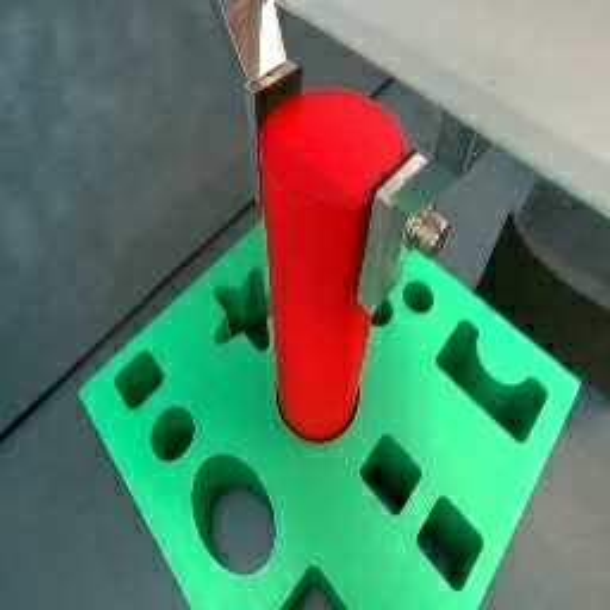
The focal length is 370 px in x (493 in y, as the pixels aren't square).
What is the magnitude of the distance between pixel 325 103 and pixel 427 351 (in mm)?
155

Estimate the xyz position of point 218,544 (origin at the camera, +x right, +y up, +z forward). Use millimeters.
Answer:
(-52, -115, 241)

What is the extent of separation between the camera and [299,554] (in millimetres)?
195

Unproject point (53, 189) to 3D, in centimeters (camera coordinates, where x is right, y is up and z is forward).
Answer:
(-19.3, 7.0, 29.1)

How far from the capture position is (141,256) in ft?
1.077

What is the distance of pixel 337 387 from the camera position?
183 millimetres

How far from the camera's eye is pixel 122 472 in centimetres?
21.6

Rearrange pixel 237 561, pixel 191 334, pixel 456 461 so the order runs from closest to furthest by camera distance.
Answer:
pixel 456 461
pixel 237 561
pixel 191 334

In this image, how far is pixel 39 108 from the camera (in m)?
0.285

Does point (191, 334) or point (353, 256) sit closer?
point (353, 256)

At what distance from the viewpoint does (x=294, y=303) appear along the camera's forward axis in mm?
147

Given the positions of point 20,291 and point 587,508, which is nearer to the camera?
point 587,508

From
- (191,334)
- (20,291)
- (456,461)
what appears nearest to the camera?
(456,461)

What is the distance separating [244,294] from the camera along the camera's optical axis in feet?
0.931

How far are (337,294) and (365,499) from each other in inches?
4.35

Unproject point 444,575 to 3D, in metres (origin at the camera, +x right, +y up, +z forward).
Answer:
(0.090, -0.123, 0.227)

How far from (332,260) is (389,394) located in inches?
5.06

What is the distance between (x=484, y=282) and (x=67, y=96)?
361 mm

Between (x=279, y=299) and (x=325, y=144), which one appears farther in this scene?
(x=279, y=299)

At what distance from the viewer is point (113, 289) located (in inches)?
12.47

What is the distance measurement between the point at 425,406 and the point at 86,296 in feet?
0.884

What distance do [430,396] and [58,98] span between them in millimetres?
324

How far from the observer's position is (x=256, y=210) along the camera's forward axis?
1.253 ft
